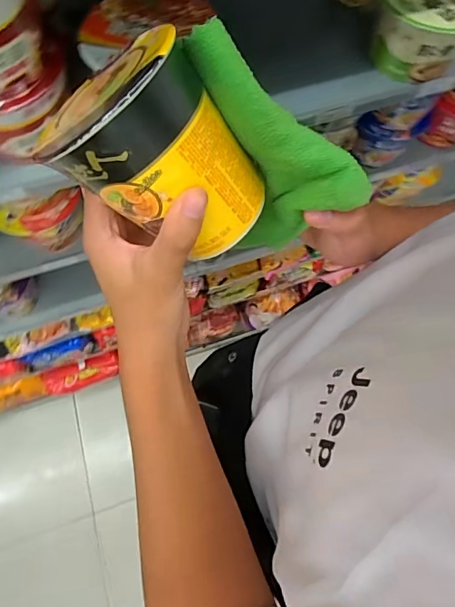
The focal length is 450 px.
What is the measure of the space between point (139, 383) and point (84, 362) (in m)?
1.052

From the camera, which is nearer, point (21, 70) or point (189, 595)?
point (189, 595)

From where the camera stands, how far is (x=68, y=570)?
1.388m

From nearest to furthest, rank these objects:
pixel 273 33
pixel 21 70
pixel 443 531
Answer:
pixel 443 531 < pixel 21 70 < pixel 273 33

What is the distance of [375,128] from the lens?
2.259ft

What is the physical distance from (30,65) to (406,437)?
1.362ft

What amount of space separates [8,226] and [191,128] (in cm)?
49.8

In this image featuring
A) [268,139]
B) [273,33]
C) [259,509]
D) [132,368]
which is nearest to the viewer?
[268,139]

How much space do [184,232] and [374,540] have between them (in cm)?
15.4

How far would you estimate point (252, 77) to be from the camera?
22.6 cm

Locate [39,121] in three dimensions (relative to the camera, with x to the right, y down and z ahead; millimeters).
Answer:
(-200, -197, 430)

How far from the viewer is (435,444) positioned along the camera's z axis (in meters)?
0.181

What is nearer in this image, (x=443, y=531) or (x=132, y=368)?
(x=443, y=531)

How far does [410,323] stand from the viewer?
0.794 ft

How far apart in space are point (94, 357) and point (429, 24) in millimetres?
1133

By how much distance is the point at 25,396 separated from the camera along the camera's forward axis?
1356mm

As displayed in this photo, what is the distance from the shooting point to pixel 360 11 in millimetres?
567

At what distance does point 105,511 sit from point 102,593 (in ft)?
0.601

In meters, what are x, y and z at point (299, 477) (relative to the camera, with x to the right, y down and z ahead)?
(0.036, 0.082, 0.261)

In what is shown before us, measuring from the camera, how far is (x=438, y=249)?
0.901ft

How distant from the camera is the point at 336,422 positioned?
0.236 meters

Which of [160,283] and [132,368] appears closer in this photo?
[160,283]

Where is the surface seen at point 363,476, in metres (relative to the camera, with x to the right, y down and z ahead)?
(0.053, 0.062, 0.202)
